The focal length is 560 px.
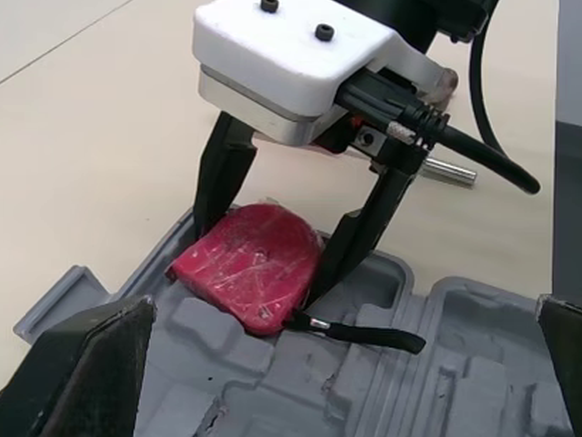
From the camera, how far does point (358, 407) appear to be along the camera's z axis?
0.210 m

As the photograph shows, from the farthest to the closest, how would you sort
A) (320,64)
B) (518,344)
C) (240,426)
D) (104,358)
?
1. (518,344)
2. (240,426)
3. (320,64)
4. (104,358)

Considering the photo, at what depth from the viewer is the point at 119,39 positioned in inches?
18.92

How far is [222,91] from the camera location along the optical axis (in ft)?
0.581

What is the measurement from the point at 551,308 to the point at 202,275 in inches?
6.98

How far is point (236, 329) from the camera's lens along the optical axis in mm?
237

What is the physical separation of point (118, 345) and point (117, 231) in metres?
0.233

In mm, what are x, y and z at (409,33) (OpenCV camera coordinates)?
(45, -69, 215)

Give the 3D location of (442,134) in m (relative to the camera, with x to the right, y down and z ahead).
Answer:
(0.047, -0.026, 0.175)

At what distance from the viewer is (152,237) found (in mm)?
303

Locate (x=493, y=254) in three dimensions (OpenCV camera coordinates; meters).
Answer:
(0.114, 0.021, 0.309)

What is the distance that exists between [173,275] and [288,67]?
0.138 meters

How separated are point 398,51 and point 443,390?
135 millimetres

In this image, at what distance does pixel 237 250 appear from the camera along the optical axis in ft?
0.861

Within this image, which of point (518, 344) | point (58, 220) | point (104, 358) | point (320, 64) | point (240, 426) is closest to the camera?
point (104, 358)

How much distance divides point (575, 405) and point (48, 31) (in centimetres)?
50.2

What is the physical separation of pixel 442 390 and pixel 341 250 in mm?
72

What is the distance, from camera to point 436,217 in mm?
331

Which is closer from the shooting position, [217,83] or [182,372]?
[217,83]

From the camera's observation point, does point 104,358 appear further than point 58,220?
No

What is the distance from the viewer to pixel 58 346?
0.071 m

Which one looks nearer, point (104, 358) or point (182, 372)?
point (104, 358)

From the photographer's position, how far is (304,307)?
0.255 meters
